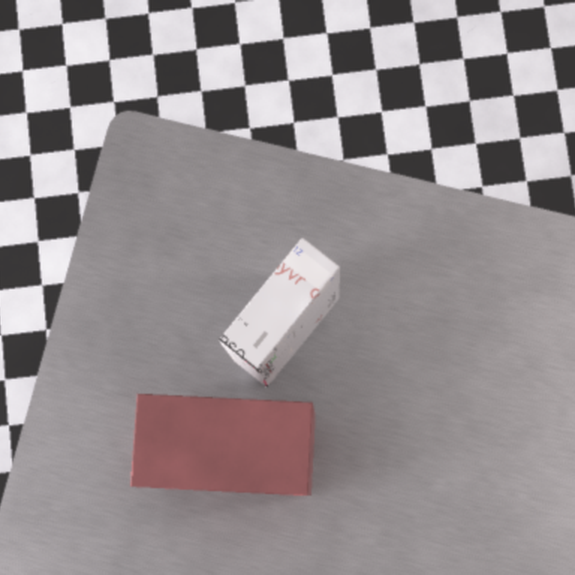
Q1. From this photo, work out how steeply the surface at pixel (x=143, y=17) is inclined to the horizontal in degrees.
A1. 0

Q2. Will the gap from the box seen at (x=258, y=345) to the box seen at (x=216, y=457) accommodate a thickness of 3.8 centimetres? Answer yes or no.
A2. no

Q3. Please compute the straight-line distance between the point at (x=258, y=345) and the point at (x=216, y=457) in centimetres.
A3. 7.9

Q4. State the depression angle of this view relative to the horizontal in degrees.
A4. 81

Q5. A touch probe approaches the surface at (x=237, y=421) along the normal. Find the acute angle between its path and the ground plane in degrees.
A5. 90

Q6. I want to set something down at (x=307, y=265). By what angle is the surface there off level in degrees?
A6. 0

